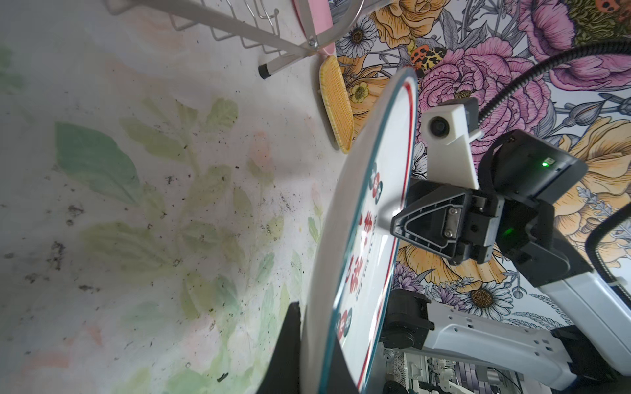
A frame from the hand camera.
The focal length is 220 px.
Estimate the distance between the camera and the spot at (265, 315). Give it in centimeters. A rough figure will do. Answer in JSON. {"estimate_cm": 24}
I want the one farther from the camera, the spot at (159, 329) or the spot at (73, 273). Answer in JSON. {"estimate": "spot at (159, 329)"}
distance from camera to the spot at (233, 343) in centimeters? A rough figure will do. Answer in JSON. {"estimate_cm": 20}
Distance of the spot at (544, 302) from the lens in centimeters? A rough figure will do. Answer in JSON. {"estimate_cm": 58}
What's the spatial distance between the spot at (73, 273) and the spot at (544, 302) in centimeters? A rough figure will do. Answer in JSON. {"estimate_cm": 91}
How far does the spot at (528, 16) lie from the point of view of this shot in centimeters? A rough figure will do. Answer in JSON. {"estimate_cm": 55}
